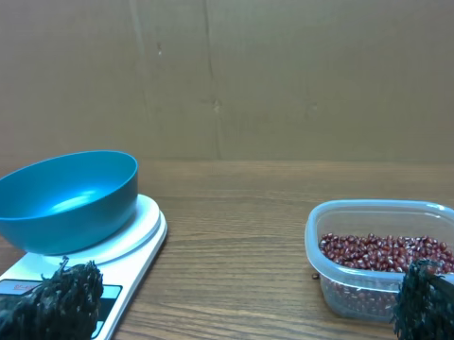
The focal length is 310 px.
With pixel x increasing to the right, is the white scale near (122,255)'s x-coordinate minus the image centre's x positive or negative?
negative
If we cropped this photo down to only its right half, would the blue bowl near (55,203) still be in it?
no
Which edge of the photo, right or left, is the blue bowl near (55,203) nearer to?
left
